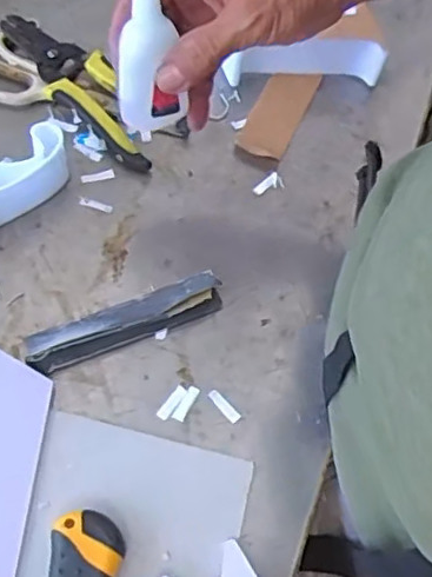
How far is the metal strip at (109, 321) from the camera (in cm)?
47.1
